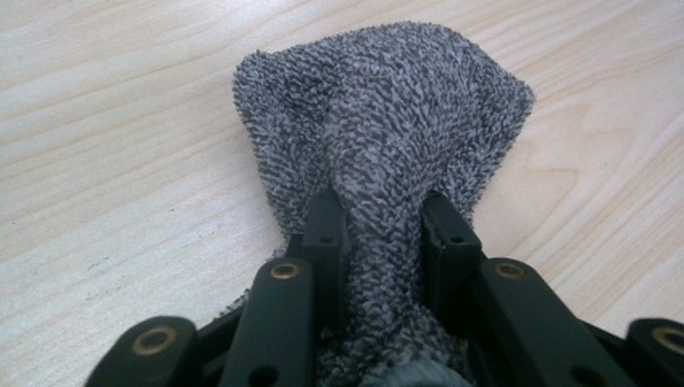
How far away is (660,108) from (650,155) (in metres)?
0.029

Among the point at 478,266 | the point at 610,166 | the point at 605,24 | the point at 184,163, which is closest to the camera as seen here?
the point at 478,266

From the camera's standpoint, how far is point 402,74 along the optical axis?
0.307 feet

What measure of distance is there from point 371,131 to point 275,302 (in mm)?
49

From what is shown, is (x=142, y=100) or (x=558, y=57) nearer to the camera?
(x=142, y=100)

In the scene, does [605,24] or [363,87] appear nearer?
[363,87]

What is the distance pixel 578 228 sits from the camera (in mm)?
146

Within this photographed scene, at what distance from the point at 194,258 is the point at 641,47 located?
24.0 cm

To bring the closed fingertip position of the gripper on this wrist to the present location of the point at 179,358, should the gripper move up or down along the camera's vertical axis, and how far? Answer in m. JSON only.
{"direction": "down", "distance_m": 0.017}

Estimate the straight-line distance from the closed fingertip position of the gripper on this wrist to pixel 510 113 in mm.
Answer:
58

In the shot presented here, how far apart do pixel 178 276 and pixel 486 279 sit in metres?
0.098

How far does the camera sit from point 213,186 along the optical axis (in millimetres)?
129

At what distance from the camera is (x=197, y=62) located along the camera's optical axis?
14.4cm

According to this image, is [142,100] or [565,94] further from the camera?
[565,94]

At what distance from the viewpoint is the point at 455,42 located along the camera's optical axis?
102 millimetres

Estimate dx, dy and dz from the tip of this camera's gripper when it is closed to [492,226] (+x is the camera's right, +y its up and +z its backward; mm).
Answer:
(51, -6, -27)

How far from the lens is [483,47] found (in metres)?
0.168

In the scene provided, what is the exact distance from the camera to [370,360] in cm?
7.4

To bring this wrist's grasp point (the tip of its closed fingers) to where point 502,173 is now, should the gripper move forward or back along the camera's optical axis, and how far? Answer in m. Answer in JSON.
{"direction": "forward", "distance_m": 0.035}

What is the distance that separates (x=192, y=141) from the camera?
0.437 feet

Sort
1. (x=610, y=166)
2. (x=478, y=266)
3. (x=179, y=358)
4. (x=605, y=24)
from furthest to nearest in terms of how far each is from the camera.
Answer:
(x=605, y=24)
(x=610, y=166)
(x=478, y=266)
(x=179, y=358)

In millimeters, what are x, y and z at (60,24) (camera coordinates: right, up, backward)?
(-114, 68, -140)

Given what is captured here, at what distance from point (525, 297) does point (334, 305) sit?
37 millimetres

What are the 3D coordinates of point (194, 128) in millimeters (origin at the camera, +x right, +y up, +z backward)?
(-57, 25, -135)

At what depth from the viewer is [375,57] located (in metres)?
0.096

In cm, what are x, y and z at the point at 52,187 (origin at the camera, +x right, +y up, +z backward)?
(-10.1, 0.2, -12.1)
